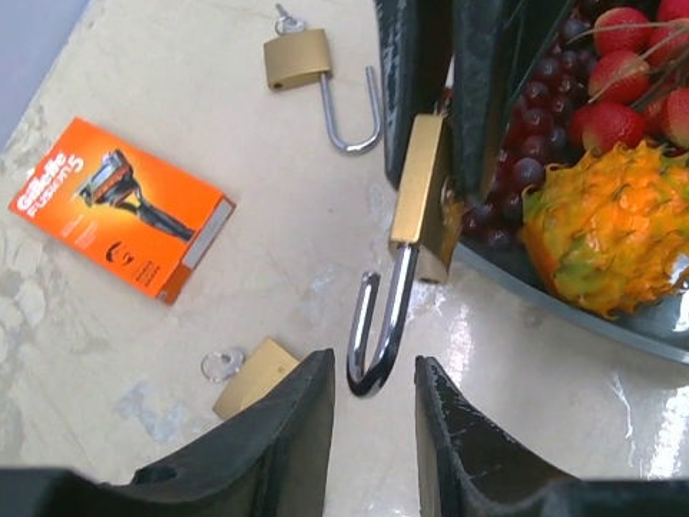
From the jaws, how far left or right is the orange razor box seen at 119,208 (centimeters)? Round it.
22 left

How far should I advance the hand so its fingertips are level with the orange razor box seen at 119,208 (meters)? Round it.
0.27

